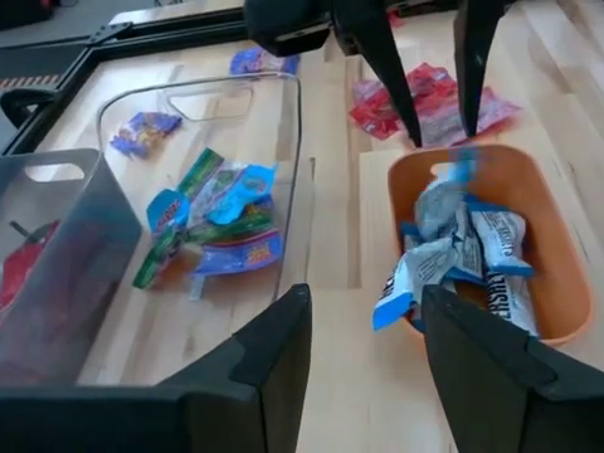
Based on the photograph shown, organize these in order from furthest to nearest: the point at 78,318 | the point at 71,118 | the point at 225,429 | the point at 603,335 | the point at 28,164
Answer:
the point at 71,118
the point at 28,164
the point at 78,318
the point at 603,335
the point at 225,429

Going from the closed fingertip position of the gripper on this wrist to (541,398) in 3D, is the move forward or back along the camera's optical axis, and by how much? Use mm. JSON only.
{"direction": "back", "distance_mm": 55}

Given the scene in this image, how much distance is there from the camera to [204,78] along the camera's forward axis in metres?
0.560

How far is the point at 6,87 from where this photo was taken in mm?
2801

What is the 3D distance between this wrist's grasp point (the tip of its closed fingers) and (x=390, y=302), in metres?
0.128

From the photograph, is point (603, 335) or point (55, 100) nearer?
point (603, 335)

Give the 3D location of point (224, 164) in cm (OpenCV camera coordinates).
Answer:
(-7.0, -5.7, 38.2)

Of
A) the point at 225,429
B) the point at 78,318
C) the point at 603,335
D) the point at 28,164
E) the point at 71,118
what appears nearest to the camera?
the point at 225,429

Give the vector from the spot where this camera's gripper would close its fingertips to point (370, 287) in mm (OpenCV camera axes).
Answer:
(34, 26, 196)

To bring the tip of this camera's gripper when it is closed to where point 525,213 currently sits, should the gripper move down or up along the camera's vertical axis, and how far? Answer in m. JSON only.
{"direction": "up", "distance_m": 0.030}

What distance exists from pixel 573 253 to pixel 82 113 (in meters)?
0.586

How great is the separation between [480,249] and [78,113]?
537 millimetres

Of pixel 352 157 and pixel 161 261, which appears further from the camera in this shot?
pixel 352 157

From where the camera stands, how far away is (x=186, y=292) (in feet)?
1.105

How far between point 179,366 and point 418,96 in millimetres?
344

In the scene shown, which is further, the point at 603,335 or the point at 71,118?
the point at 71,118

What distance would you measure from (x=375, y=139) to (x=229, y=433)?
389 mm

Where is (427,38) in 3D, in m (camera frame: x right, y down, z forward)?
(0.161, -0.242, 0.514)

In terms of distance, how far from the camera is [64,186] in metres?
0.388

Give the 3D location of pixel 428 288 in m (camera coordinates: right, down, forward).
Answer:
(0.033, 0.016, 0.103)

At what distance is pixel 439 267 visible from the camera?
0.841ft

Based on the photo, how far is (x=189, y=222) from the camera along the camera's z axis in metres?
0.328

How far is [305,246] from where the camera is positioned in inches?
13.48

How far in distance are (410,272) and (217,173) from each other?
209 mm

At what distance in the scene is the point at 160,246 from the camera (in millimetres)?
321

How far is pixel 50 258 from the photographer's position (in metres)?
0.282

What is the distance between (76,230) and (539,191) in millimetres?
326
